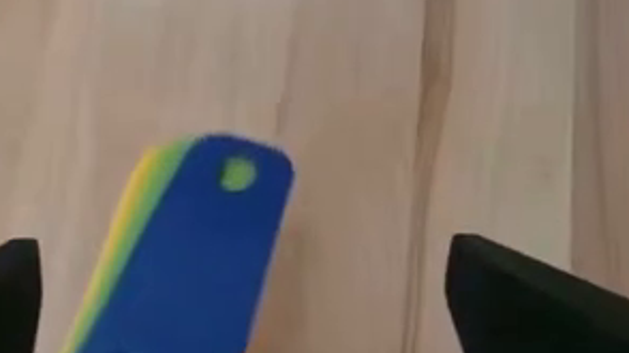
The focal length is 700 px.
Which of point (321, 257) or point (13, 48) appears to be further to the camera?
point (13, 48)

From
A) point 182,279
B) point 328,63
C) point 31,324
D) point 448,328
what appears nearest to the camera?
point 31,324

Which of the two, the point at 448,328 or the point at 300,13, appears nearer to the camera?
the point at 448,328

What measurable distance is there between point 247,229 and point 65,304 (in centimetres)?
9.1

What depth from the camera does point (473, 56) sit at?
242 mm

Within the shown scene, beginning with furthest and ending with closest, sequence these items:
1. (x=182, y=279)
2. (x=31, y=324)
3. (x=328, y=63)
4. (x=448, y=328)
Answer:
(x=328, y=63), (x=448, y=328), (x=182, y=279), (x=31, y=324)

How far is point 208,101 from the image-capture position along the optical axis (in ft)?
0.798

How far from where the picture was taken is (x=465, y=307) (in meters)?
0.108

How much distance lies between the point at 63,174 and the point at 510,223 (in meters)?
0.150

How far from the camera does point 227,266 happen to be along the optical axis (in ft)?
0.561

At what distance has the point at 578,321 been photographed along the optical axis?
8.3 cm

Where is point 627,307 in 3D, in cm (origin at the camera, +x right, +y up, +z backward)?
(3.5, -1.5, -8.7)

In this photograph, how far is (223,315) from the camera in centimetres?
16.6

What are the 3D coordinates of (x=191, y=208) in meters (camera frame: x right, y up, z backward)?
(-0.032, -0.008, -0.175)

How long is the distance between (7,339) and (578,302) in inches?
2.72

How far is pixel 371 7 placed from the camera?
24.9cm

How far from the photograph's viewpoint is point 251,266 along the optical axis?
0.172m

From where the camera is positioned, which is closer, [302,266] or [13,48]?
[302,266]

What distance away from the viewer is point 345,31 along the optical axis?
24.7 centimetres

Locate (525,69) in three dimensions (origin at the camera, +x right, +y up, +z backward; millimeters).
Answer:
(67, 35, -240)

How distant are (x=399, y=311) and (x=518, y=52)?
93mm

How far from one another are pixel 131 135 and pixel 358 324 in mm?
100

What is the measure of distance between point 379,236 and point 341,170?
25mm
